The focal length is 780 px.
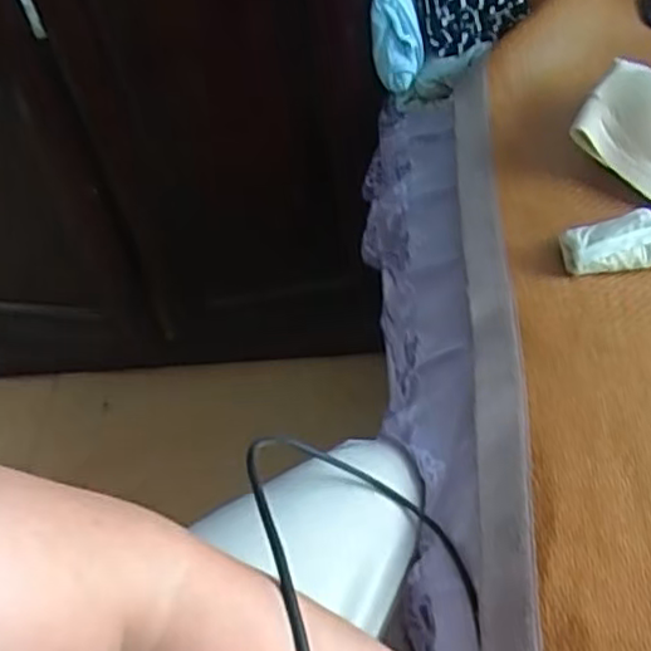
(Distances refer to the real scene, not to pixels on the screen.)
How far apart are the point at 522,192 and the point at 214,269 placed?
0.59m

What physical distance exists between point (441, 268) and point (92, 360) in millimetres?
758

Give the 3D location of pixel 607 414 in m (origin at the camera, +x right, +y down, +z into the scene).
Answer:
(0.211, 0.066, 0.573)

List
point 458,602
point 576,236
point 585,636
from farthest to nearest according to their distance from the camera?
point 576,236, point 458,602, point 585,636

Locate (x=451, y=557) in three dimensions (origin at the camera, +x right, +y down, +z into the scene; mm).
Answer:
(92, 163, 572)

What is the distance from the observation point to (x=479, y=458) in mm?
592

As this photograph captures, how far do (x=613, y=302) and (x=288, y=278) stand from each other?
648mm

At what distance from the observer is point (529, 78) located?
81.8cm

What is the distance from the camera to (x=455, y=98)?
0.88 meters

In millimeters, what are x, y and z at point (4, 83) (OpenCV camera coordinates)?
(-357, -275, 908)

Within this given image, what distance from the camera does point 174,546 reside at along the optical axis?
0.33 meters

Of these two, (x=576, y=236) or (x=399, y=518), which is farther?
(x=576, y=236)

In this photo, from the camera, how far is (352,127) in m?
1.04

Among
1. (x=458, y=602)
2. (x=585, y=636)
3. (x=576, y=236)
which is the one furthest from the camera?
(x=576, y=236)

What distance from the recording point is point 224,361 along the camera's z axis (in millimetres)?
1339

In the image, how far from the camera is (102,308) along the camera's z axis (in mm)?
1247

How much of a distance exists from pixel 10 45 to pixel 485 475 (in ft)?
2.12

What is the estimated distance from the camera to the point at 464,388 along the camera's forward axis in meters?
0.64

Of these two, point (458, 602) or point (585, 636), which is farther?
point (458, 602)

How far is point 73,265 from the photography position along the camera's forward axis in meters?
1.22

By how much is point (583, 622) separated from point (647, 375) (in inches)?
7.72

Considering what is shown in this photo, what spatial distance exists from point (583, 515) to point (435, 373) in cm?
18.2
